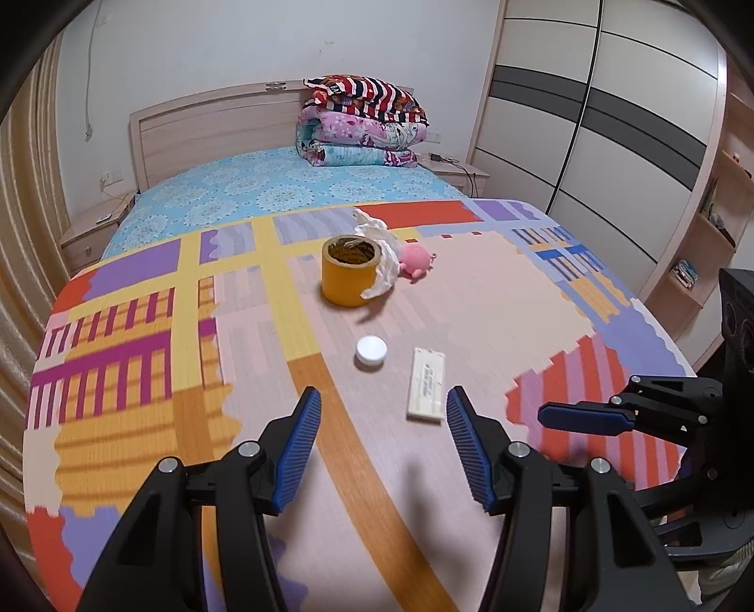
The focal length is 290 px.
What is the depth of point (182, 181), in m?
1.11
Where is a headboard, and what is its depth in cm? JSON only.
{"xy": [212, 123], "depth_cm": 113.5}
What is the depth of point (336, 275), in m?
0.21
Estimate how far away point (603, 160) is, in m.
1.13
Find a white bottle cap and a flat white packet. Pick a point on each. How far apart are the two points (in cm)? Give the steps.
White bottle cap: pixel (372, 351), depth ~ 19.2 cm
Flat white packet: pixel (426, 390), depth ~ 18.9 cm
Difference across the image ~ 4.5 cm
Depth difference = 19.2 - 18.9 = 0.3 cm
Distance = sqrt(difference across the image**2 + depth difference**2) = sqrt(4.5**2 + 0.3**2) = 4.5 cm
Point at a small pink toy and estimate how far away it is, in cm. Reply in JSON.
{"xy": [414, 261], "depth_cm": 26.0}
